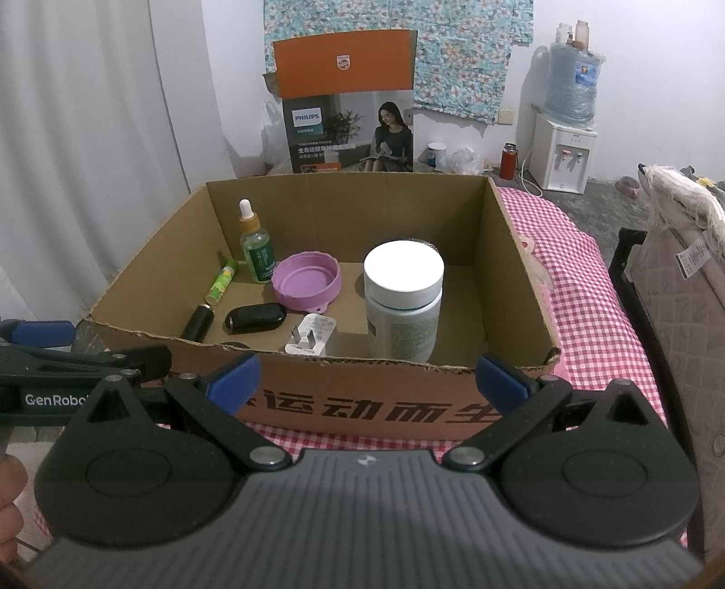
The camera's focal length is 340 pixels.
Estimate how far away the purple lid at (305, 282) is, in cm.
36.4
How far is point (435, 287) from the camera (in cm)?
20.9
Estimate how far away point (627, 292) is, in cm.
61.2
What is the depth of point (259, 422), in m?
0.23
